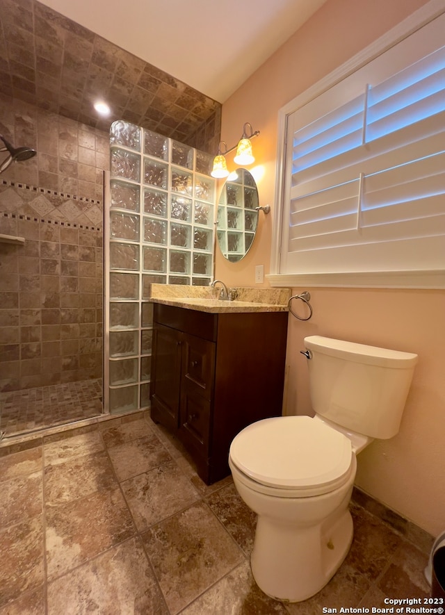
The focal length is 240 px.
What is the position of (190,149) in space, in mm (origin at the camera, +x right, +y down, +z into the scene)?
(-243, -1190, 1799)

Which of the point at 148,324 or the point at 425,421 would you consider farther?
the point at 148,324

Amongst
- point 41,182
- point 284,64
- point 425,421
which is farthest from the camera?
point 41,182

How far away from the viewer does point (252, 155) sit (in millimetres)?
1527

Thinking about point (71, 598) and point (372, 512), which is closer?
point (71, 598)

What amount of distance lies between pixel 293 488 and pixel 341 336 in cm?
72

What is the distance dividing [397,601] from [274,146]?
2.03 metres

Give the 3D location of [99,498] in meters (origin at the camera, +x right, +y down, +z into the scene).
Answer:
(-0.54, 0.84, 1.05)

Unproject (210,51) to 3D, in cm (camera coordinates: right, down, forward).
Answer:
(-7, -154, 144)

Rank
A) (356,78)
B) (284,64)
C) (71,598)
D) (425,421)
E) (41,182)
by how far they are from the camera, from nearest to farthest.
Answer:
(71,598) → (425,421) → (356,78) → (284,64) → (41,182)

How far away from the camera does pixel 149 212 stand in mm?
1644

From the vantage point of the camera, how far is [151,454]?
1339 millimetres

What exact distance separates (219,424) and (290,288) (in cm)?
81

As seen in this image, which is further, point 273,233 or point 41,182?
point 41,182

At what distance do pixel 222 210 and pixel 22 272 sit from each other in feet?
5.61

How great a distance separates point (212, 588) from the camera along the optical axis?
749 millimetres

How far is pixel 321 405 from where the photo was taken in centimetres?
104

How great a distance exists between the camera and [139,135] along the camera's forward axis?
156cm

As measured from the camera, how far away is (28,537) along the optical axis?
2.88 ft

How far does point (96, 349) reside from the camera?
7.57 feet

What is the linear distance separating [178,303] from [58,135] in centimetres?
196

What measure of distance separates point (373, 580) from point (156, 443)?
1103 mm

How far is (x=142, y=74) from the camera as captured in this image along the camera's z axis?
5.14 ft
